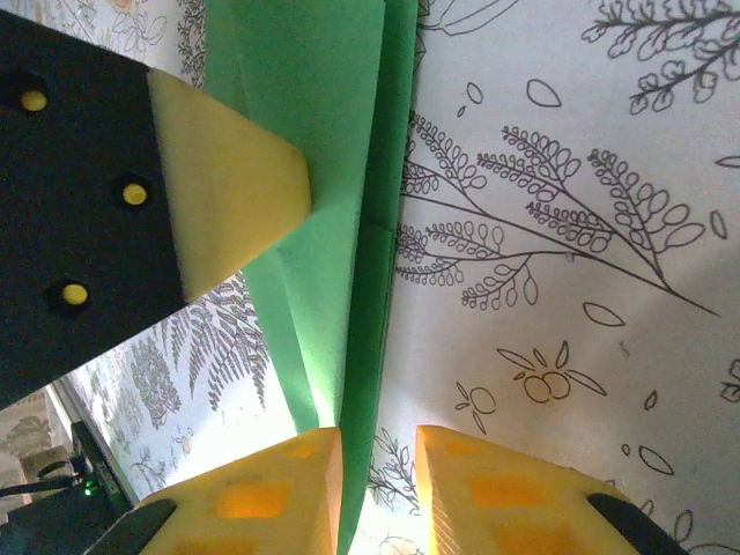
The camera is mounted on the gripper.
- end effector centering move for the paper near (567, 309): 31 mm right / 35 mm up
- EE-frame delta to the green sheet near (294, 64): 19 mm left / 72 mm up / 46 mm forward
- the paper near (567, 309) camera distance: 76 mm
